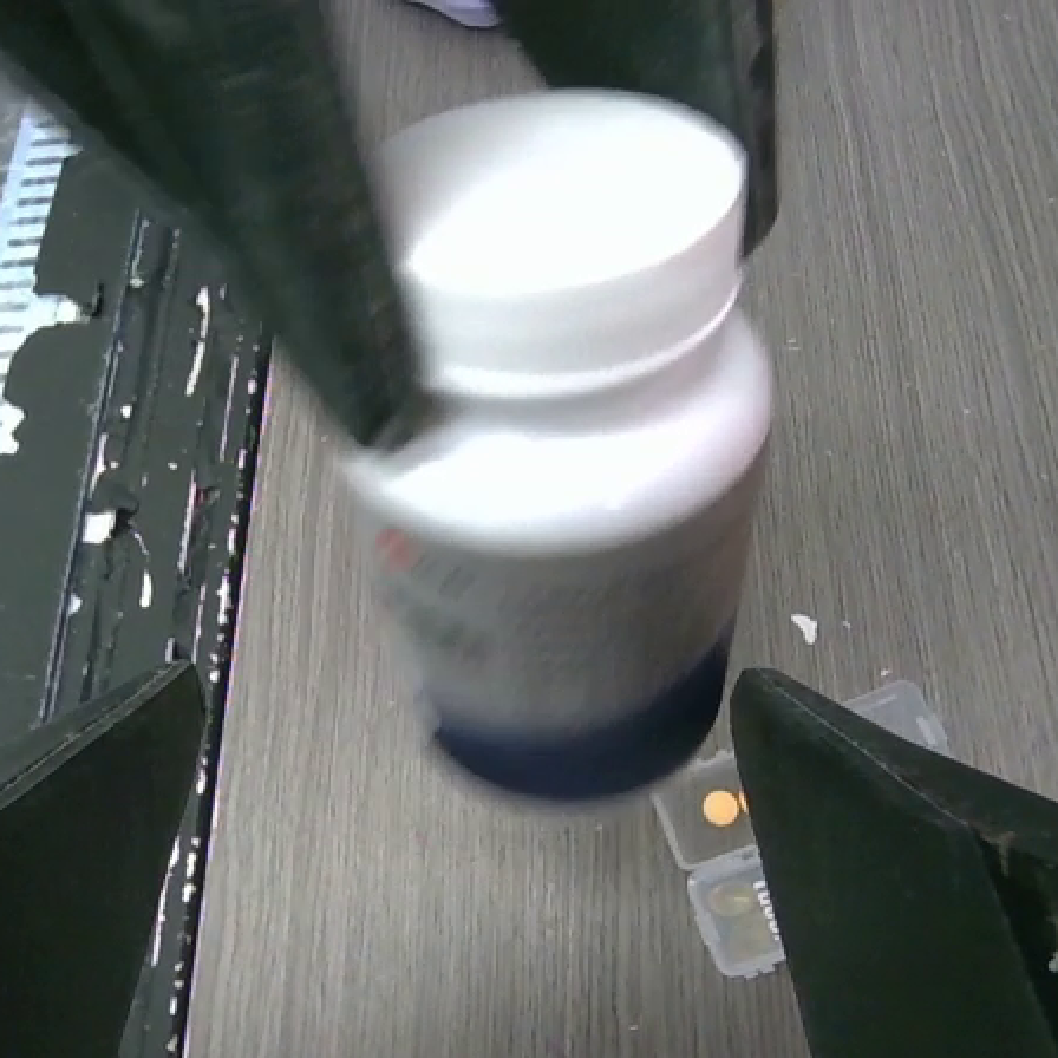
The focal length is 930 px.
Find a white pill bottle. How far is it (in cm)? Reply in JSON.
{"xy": [560, 532], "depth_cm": 8.8}
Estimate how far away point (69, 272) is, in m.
0.38
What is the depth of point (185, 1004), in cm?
28.1
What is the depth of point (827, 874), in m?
0.11
